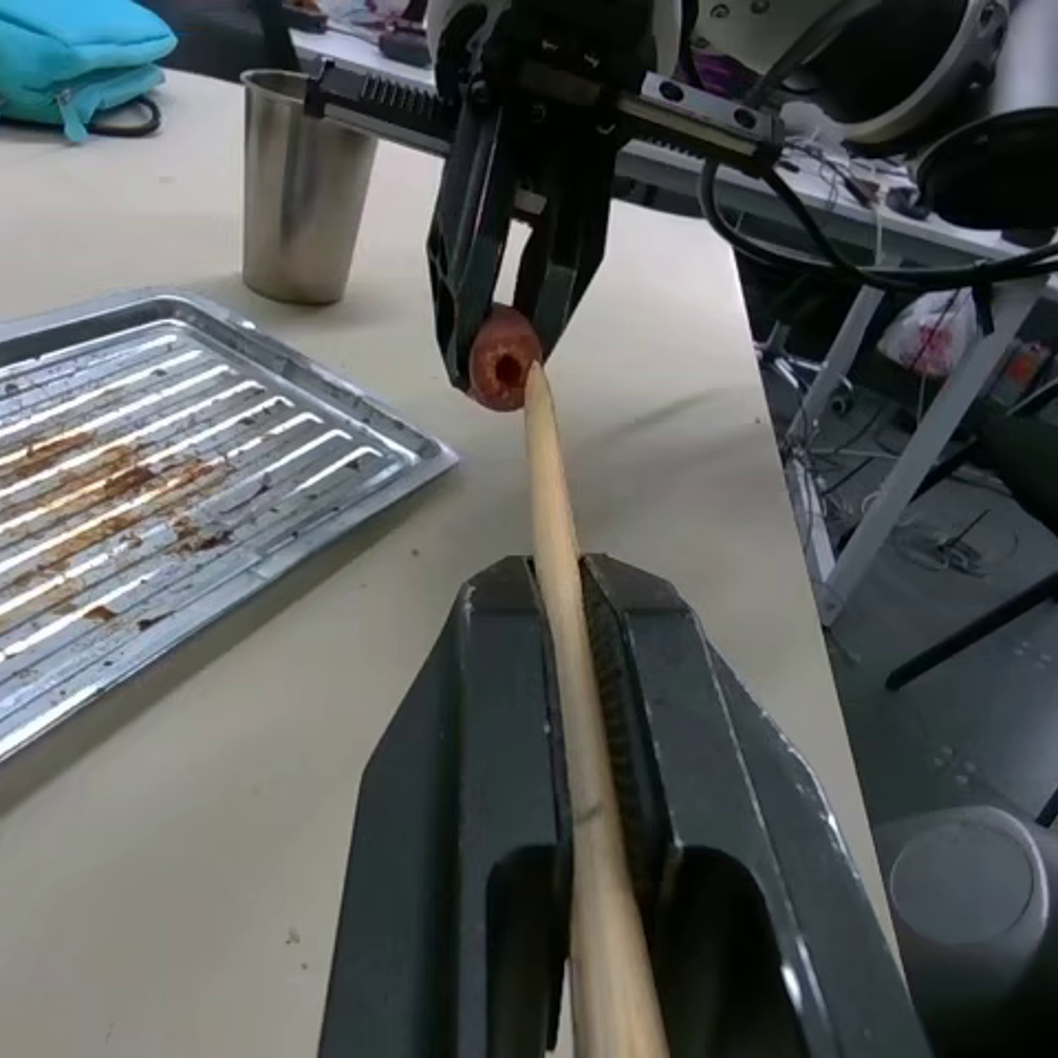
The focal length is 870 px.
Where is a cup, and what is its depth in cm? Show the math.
Position in the image: (307, 184)
Endpoints: (242, 188), (365, 187)
Span in pixels = √((365 - 242)² + (188 - 187)²) = 123 px
True span ≈ 5.4 cm
Depth = focal length · true span / span in pixels = 870 · 5.4 / 123 = 38.2 cm
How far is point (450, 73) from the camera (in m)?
0.221
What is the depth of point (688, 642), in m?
0.074
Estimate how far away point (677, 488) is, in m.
0.332
